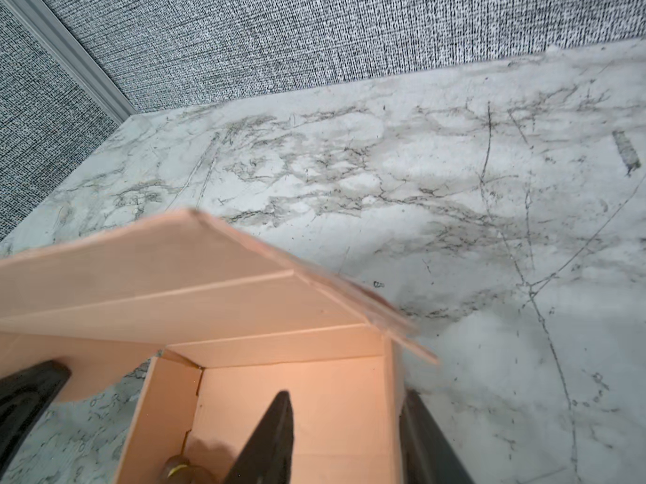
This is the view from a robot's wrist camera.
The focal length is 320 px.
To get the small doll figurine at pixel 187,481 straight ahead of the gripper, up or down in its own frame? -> down
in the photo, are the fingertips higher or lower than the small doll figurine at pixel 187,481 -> higher
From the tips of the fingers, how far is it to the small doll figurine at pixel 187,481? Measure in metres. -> roughly 0.155 m
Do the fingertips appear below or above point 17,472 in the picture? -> above
